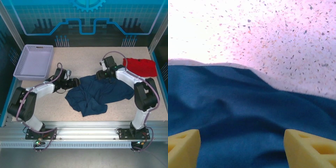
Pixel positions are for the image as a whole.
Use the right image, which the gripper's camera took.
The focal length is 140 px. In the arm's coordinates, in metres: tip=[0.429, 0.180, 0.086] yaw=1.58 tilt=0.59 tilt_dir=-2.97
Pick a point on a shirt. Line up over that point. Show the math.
Shirt: at (232, 115)
Where the gripper would land: (247, 124)
Error right in the picture ≈ -0.016 m
Error up in the picture ≈ 0.009 m
Picture right, in the arm's axes = (cos(yaw), sin(yaw)) = (cos(1.58), sin(1.58)) = (-0.009, 1.000)
Picture up, in the arm's axes = (-sin(yaw), cos(yaw)) = (-1.000, -0.009)
Move = error right × picture right + error up × picture up = -0.016 × (-0.009, 1.000) + 0.009 × (-1.000, -0.009) = (-0.009, -0.016) m
Target = tip + move = (0.429, 0.180) + (-0.009, -0.016) = (0.420, 0.164) m
Length of the move = √((-0.009)² + (-0.016)²) = 0.018 m
Lined up already (within 0.02 m)? 0.018 < 0.02, so yes
